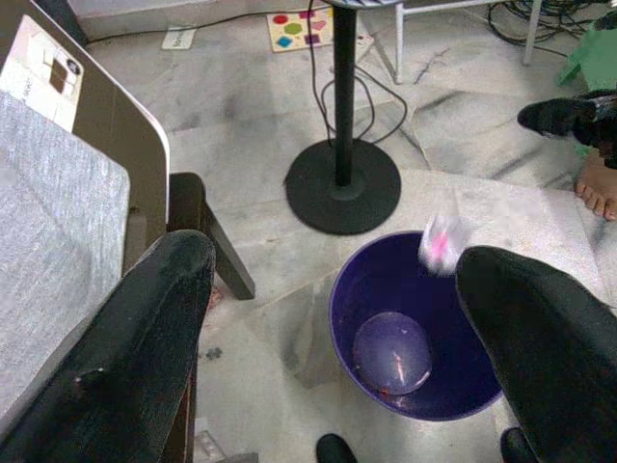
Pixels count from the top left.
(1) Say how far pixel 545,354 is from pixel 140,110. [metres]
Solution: 0.404 metres
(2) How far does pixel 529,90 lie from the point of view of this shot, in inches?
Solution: 43.1 inches
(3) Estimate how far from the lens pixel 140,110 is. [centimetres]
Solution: 38.5 centimetres
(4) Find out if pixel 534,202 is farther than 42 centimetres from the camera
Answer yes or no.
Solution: yes
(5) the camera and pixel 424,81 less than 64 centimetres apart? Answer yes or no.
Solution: no
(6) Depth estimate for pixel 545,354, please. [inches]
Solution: 2.7 inches
